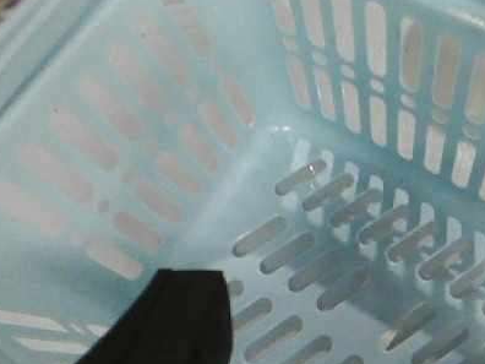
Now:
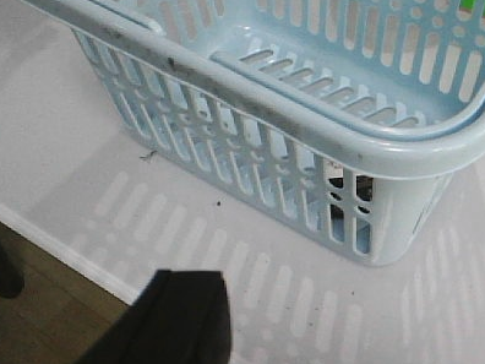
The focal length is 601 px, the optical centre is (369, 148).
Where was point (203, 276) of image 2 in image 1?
on the gripper
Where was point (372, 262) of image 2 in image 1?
out of view
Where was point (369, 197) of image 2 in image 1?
out of view
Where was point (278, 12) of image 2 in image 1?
[328, 112]
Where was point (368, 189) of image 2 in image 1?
out of view
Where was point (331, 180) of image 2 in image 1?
out of view
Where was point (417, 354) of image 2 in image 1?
out of view
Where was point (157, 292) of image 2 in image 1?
on the gripper
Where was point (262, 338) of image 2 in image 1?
out of view
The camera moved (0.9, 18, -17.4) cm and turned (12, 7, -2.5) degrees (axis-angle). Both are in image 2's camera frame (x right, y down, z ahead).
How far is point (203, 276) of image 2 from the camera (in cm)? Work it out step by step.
In image 1: it moves with the camera, so can't triangulate
Estimated depth ≈ 10.1 cm
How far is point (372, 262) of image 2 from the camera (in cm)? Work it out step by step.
In image 1: out of view, so can't triangulate
Estimated depth ≈ 42.6 cm
